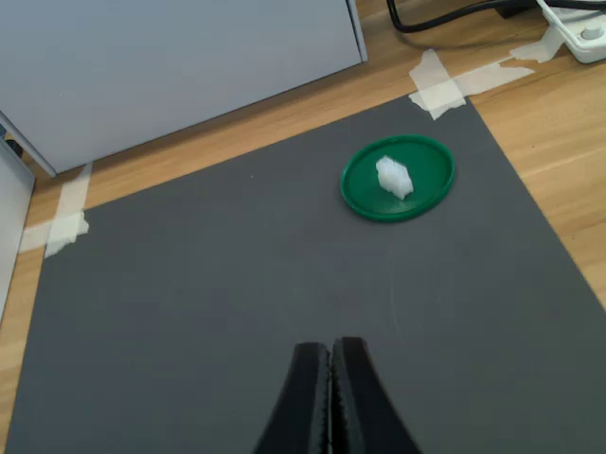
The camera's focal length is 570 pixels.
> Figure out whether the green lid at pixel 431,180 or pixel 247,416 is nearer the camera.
Pixel 247,416.
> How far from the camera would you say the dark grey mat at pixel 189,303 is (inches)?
17.1 in.
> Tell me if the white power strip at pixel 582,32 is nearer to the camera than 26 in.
Yes.
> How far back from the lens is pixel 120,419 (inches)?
15.2 in.
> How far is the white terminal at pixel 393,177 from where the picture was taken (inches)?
16.9 in.
